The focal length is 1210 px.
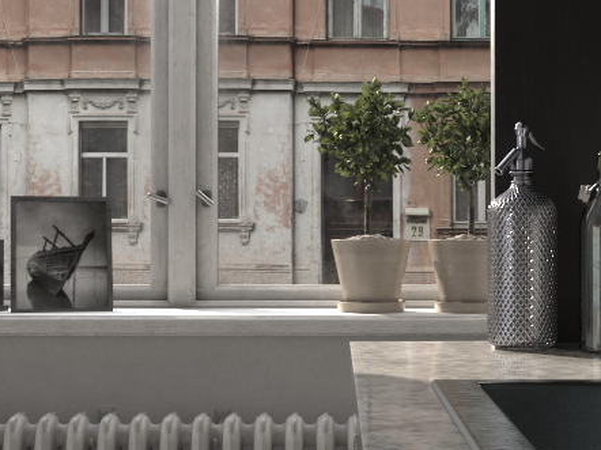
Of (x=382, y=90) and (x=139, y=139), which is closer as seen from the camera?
(x=382, y=90)

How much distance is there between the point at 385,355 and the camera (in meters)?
1.77

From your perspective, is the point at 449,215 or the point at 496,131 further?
the point at 449,215

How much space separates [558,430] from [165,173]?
162cm

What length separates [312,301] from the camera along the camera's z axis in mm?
2805

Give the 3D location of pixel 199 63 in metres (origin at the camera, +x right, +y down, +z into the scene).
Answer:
(-0.24, -0.38, 2.84)

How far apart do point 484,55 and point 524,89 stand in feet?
3.00

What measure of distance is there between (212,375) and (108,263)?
36cm

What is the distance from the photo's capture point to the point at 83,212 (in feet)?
8.97

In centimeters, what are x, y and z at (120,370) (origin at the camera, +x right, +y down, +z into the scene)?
(-39, 31, 262)

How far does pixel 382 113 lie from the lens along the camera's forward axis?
258 centimetres

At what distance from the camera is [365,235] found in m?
2.66

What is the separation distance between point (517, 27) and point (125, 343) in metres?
1.15

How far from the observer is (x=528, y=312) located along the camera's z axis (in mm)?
1812

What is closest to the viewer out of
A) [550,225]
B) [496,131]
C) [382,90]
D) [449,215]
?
[550,225]

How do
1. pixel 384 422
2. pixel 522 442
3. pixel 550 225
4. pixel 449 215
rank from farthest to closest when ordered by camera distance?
pixel 449 215
pixel 550 225
pixel 384 422
pixel 522 442

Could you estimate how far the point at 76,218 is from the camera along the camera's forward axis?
273 centimetres

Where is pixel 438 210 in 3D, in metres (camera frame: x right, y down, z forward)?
(0.33, -0.04, 2.84)

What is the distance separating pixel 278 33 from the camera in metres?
2.85

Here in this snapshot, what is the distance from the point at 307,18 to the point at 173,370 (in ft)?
2.91

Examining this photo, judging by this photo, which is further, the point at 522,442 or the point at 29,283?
the point at 29,283

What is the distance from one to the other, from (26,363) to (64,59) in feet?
2.41

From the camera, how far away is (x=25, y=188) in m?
2.87
